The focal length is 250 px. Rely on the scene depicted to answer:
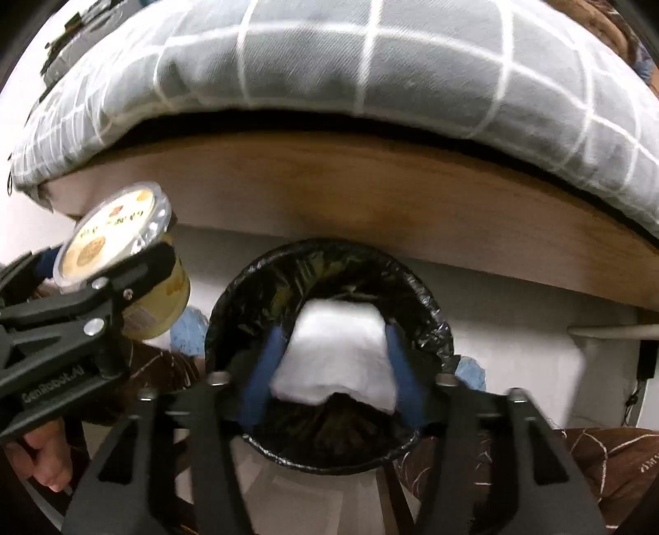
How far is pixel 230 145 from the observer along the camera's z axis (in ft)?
0.484

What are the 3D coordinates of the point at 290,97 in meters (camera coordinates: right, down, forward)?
(-0.019, -0.071, 0.087)

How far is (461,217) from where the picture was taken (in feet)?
0.576

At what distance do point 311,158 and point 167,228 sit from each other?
3.80 inches

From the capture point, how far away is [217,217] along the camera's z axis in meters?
0.274

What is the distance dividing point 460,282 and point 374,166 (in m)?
0.444

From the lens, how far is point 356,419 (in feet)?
1.063

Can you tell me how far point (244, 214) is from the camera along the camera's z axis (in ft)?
0.829

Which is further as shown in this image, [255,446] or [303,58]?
[255,446]

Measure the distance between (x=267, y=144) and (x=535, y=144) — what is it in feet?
0.491

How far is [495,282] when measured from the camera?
0.496 metres

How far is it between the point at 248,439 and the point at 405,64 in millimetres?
352

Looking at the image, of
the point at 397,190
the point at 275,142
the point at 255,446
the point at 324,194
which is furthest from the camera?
the point at 255,446

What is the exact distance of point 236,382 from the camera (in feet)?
0.254

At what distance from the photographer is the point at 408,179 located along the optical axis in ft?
0.496

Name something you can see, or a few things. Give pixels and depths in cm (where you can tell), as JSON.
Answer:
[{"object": "white crumpled tissue", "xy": [338, 350]}, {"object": "black-lined trash bin", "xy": [437, 329], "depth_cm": 24.4}]

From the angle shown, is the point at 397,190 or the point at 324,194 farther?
the point at 324,194

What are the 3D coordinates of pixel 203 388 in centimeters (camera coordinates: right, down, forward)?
(-4.4, 4.0, 7.0)
